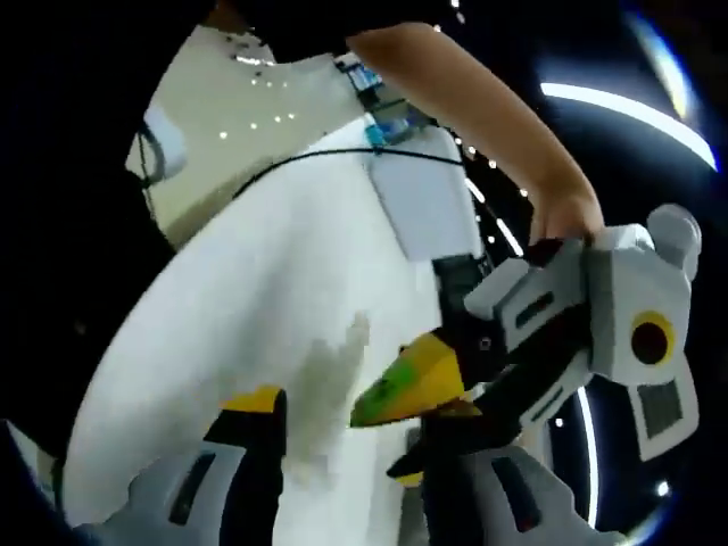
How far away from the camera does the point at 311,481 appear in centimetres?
14.5

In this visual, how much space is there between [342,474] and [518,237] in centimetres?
553.5

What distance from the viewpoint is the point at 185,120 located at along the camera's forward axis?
37.87 inches

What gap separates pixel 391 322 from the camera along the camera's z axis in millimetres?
448

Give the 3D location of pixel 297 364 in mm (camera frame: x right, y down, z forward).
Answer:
(-49, 69, 186)

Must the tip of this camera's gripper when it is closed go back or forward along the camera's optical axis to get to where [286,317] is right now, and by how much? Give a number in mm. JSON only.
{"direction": "forward", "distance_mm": 63}

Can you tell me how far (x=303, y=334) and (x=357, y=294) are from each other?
5.78 inches

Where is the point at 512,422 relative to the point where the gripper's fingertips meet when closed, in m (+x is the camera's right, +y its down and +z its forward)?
(0.068, 0.017, -0.039)

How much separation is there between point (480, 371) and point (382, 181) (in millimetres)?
617

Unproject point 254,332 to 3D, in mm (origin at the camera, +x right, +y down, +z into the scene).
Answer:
(-72, 36, 155)

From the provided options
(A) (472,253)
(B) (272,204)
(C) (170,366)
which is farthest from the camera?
(A) (472,253)

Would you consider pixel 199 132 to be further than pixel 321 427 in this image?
Yes

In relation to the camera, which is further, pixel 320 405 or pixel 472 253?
pixel 472 253

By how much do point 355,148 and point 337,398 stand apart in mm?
591

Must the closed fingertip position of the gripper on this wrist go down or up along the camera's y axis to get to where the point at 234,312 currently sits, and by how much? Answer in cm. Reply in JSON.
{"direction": "up", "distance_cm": 3.5}

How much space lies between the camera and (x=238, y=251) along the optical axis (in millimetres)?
160

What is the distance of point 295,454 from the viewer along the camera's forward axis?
145mm

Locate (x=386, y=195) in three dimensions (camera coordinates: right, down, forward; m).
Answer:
(0.079, -0.239, 0.639)

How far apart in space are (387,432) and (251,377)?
24.7 cm

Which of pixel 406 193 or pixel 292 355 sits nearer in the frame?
pixel 292 355

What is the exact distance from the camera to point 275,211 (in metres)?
0.213

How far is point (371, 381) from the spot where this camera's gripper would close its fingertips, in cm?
19.1

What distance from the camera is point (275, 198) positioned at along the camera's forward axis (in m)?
0.217

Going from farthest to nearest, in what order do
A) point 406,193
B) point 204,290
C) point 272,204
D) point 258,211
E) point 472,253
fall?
1. point 472,253
2. point 406,193
3. point 272,204
4. point 258,211
5. point 204,290

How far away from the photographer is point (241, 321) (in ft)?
0.485

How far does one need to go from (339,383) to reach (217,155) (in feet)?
5.328

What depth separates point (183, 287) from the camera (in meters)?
0.112
